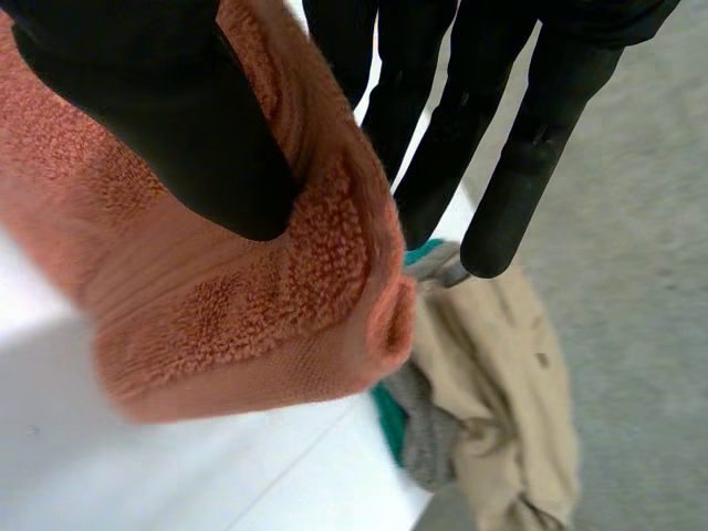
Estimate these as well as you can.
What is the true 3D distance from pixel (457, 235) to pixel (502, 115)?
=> About 21.0 centimetres.
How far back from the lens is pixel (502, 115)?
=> About 67.0 centimetres.
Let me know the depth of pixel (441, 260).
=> About 44.5 centimetres.
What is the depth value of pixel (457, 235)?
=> About 62.4 centimetres.
